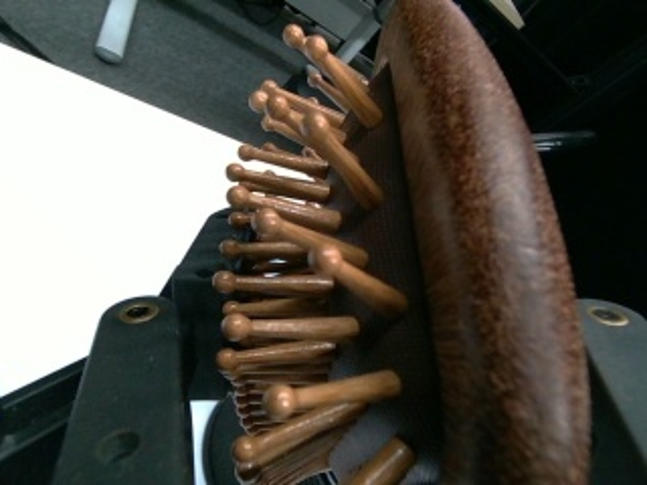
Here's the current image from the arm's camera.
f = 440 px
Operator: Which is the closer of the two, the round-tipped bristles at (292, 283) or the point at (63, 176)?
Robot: The round-tipped bristles at (292, 283), I think.
